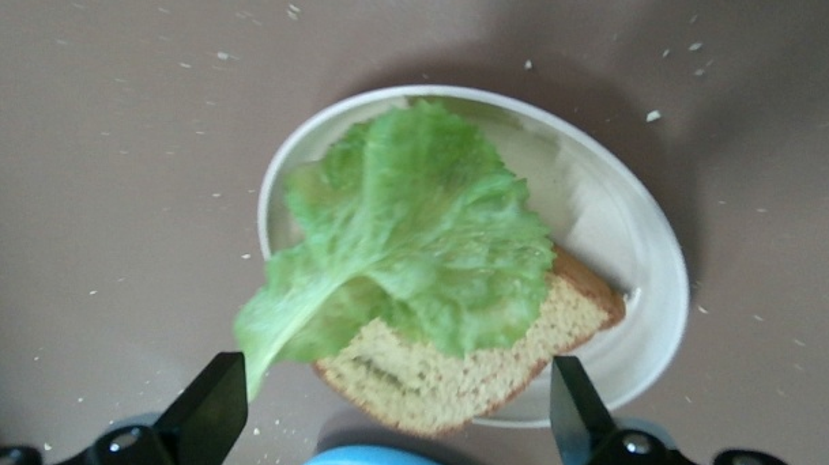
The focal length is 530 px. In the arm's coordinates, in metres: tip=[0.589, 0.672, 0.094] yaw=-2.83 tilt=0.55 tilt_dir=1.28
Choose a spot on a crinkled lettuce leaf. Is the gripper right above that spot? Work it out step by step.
Crinkled lettuce leaf: pixel (425, 241)
Going straight down, the gripper lands at: (433, 305)
Error right in the image ~ -0.004 m
Error up in the image ~ 0.024 m
Image right, in the arm's axes = (cos(yaw), sin(yaw)) = (cos(-2.83), sin(-2.83)) = (-0.952, -0.307)
Image up, in the arm's axes = (-sin(yaw), cos(yaw)) = (0.307, -0.952)
Move = error right * image right + error up * image up = -0.004 * (-0.952, -0.307) + 0.024 * (0.307, -0.952) = (0.011, -0.022) m
New position = tip + move = (0.589, 0.672) + (0.011, -0.022) = (0.600, 0.650) m
Distance to move = sqrt(0.011**2 + (-0.022)**2) = 0.025 m
Lined up (within 0.02 m)? 0.025 >= 0.02, so no
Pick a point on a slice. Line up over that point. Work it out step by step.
Slice: pixel (425, 392)
Going straight down, the gripper lands at: (433, 305)
Error right in the image ~ -0.016 m
Error up in the image ~ -0.095 m
Image right, in the arm's axes = (cos(yaw), sin(yaw)) = (cos(-2.83), sin(-2.83)) = (-0.952, -0.307)
Image up, in the arm's axes = (-sin(yaw), cos(yaw)) = (0.307, -0.952)
Move = error right * image right + error up * image up = -0.016 * (-0.952, -0.307) + (-0.095) * (0.307, -0.952) = (-0.014, 0.095) m
New position = tip + move = (0.589, 0.672) + (-0.014, 0.095) = (0.575, 0.767) m
Distance to move = sqrt((-0.014)**2 + 0.095**2) = 0.096 m
Already lined up (within 0.02 m)? 0.096 >= 0.02, so no
